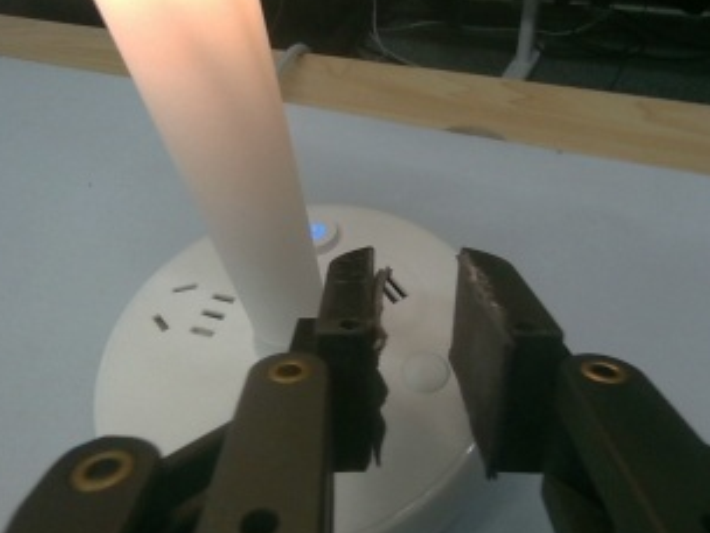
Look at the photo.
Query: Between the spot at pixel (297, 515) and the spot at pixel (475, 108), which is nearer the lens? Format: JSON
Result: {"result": "spot at pixel (297, 515)"}
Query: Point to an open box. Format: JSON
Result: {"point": null}
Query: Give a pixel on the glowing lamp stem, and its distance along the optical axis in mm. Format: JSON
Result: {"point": [211, 150], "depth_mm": 88}
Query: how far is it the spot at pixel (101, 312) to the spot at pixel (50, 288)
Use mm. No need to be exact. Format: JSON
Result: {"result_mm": 30}
